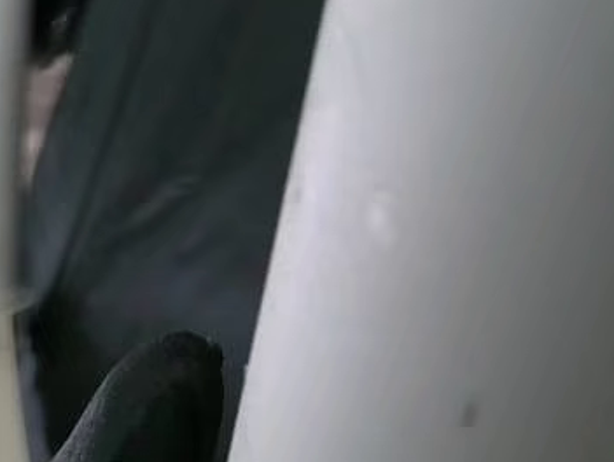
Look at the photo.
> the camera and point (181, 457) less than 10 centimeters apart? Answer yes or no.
Yes
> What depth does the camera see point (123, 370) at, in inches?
3.2 inches
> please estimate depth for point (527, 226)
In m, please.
0.049 meters
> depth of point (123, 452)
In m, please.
0.063 meters
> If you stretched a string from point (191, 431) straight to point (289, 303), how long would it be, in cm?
2.2 centimeters
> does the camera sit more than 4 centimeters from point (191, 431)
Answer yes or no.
Yes
